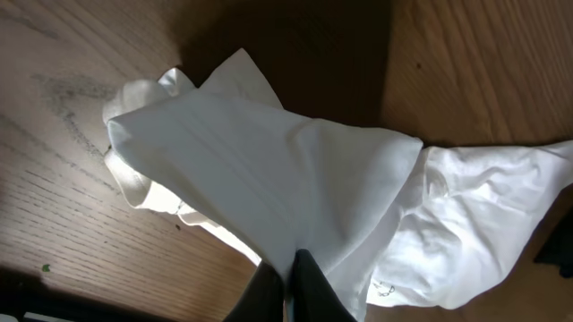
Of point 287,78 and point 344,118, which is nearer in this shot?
point 287,78

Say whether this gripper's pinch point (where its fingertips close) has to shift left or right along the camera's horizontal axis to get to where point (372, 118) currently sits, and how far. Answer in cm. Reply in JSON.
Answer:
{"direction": "right", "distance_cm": 8.2}

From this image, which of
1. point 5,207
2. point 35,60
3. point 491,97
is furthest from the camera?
point 491,97

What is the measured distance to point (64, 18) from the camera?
0.179 metres

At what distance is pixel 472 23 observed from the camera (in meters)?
0.268

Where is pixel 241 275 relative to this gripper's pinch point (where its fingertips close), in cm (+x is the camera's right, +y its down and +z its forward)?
(-5.1, 9.0, 22.1)

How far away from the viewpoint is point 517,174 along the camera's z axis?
35.5 cm

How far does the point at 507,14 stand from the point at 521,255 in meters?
0.413

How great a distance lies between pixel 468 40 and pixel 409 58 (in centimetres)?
6.6

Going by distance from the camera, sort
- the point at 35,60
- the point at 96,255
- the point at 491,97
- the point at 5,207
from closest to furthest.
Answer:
the point at 35,60
the point at 5,207
the point at 96,255
the point at 491,97

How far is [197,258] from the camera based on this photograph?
0.289m

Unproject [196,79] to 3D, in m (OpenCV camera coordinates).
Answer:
(-0.069, -0.062, 0.217)

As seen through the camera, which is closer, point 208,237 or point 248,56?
point 248,56

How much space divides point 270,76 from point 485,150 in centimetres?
27.3

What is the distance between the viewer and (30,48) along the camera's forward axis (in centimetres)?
18.1

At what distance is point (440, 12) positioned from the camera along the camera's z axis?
0.254 metres

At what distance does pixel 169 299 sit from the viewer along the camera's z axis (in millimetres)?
301

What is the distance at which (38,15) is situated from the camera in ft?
0.574

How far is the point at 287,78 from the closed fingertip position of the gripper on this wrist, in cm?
17.6

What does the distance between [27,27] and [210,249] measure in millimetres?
219

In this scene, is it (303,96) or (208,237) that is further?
(208,237)

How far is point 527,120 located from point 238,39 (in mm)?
354

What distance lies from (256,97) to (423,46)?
0.161m

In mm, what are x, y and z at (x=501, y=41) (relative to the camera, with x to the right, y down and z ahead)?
(212, -119, 286)

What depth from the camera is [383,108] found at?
0.279 meters

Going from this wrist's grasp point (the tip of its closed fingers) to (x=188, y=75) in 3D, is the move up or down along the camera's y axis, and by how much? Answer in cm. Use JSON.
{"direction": "up", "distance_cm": 9.7}

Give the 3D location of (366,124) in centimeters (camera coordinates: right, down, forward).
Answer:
(7.5, -3.6, 28.1)
